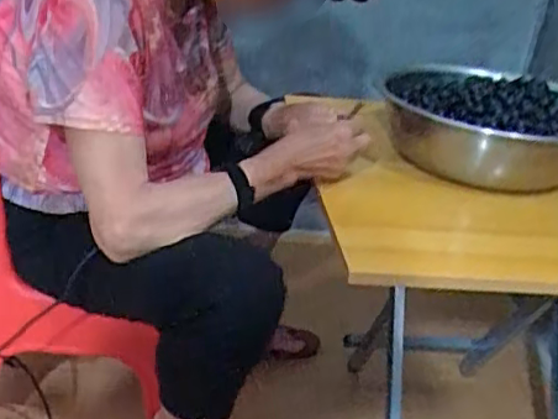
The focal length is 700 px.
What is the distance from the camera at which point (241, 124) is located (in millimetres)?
1249

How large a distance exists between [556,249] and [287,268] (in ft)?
3.634

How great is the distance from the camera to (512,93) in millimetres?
1064

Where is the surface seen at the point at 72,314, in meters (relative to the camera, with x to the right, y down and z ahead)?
(-0.285, 0.145, 0.948)

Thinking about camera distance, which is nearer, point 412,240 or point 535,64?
point 412,240

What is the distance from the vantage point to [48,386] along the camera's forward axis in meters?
1.272

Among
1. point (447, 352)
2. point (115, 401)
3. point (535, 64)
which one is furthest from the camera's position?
point (535, 64)

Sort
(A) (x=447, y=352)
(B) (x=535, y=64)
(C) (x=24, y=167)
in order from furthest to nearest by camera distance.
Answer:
(B) (x=535, y=64) > (A) (x=447, y=352) > (C) (x=24, y=167)

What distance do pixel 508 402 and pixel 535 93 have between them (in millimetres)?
710

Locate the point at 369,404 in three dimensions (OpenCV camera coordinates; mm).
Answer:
(173, 373, 1358)

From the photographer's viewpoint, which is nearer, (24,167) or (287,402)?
(24,167)

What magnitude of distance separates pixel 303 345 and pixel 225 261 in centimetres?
63.3

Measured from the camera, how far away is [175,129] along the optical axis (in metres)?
0.964

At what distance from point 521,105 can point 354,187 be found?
0.268 m

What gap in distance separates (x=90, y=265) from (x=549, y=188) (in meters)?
0.647

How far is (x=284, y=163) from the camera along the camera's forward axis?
894 millimetres

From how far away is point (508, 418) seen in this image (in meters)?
1.478

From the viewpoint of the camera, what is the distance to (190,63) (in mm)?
1040

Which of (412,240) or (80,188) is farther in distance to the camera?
(80,188)

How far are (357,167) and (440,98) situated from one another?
279 millimetres

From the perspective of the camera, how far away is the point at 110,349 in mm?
999

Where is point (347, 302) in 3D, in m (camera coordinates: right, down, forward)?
(0.158, 0.215, 1.646)

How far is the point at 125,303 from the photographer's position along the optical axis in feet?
3.016
